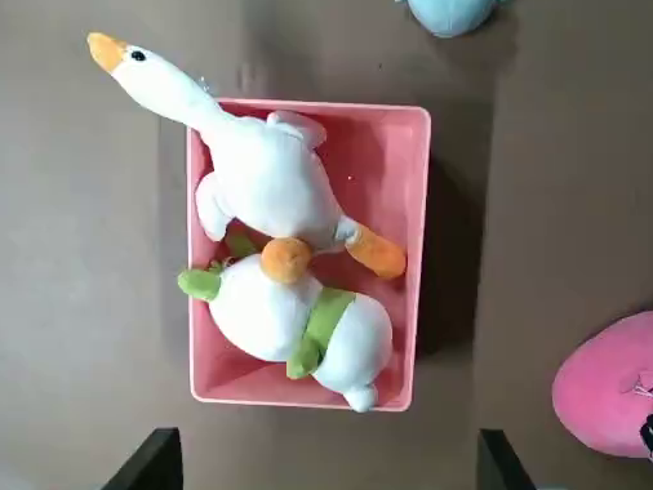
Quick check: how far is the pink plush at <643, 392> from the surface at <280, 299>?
0.375 metres
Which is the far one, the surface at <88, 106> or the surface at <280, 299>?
the surface at <88, 106>
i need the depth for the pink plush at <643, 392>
0.473 metres
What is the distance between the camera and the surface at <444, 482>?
0.644 metres
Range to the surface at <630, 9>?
0.542 metres
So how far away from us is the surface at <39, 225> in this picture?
0.646 metres
